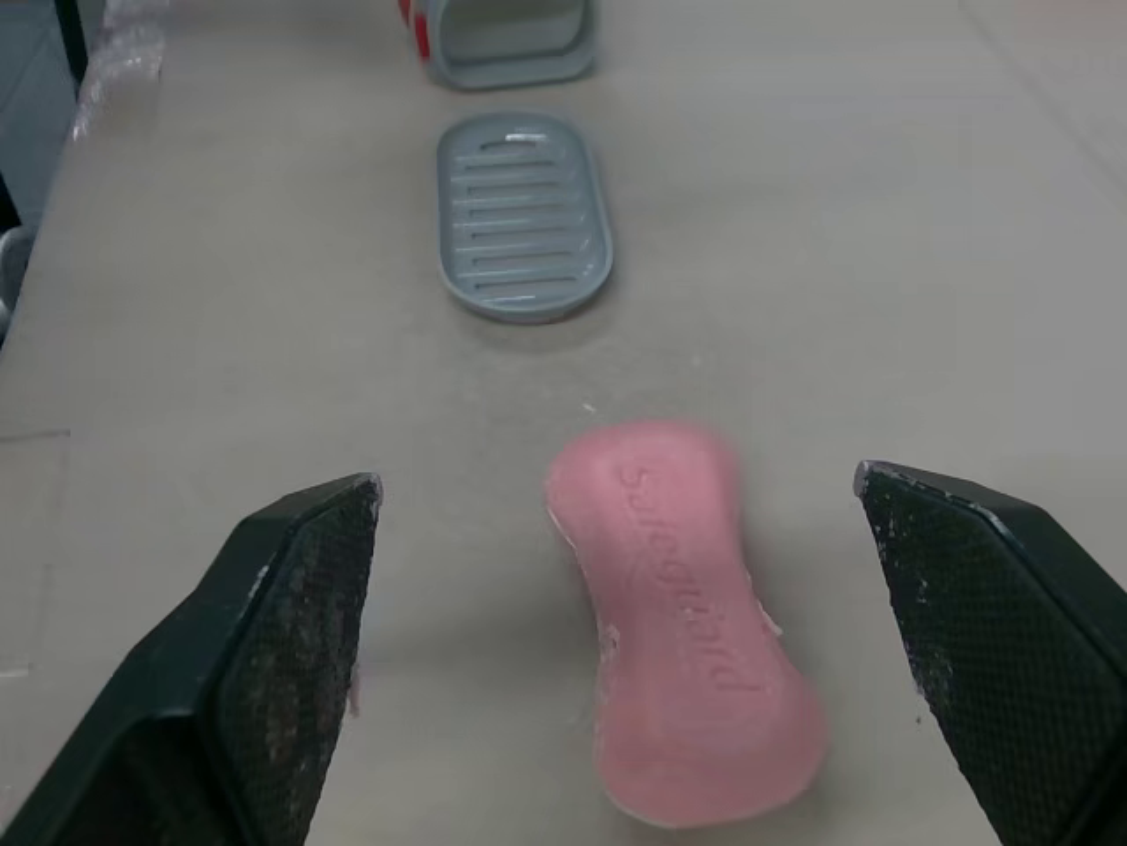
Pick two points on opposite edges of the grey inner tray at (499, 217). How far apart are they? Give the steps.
Physical size ≈ 5.6 cm
Endpoints: (441, 219), (605, 215)
Size in the image = √((605 − 441)² + (219 − 215)²) = 164 px
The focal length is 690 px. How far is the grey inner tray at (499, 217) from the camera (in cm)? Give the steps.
Depth = focal length × physical size ÷ size in the image = 690 × 5.6 ÷ 164 = 23.6 cm
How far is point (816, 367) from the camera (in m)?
0.208
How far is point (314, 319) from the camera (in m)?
0.212
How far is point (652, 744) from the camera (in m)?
0.136
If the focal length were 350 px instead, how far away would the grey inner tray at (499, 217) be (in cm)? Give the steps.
Depth = focal length × physical size ÷ size in the image = 350 × 5.6 ÷ 164 = 12.0 cm
